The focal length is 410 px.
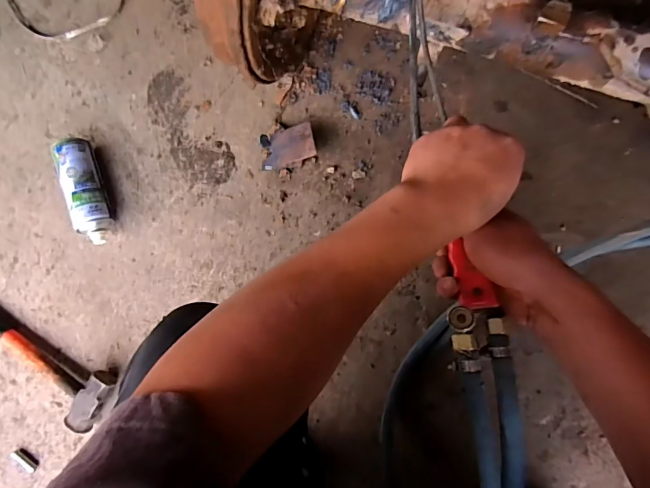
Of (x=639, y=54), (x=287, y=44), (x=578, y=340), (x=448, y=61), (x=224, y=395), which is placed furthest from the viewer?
(x=448, y=61)

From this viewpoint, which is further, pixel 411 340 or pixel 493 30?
pixel 411 340

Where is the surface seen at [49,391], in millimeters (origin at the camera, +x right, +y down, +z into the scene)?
(-486, 260, 706)

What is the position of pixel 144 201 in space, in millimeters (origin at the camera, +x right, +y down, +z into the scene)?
(-325, -76, 719)

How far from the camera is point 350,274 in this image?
28.1 centimetres

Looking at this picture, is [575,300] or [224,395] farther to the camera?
[575,300]

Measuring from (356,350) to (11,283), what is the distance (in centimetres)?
63.7

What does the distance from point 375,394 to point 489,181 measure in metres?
0.44

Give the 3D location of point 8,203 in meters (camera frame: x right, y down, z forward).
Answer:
(-0.598, -0.077, 0.738)

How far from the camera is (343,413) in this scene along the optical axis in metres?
0.67

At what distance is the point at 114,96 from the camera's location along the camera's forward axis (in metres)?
0.73

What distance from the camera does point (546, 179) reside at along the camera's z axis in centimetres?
66.9

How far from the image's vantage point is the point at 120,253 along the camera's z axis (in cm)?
71.5

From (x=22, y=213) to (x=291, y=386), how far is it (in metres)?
0.73

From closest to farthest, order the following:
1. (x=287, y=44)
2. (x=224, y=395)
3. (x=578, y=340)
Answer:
(x=224, y=395)
(x=578, y=340)
(x=287, y=44)

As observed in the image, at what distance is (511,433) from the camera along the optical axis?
14.47 inches

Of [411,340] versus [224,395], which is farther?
[411,340]

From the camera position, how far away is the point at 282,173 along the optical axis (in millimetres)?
699

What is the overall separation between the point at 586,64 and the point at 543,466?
549mm

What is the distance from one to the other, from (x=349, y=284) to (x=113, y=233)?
588 millimetres

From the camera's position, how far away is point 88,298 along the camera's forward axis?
2.335ft

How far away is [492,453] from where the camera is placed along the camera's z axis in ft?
1.20

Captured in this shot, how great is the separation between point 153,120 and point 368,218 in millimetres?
576
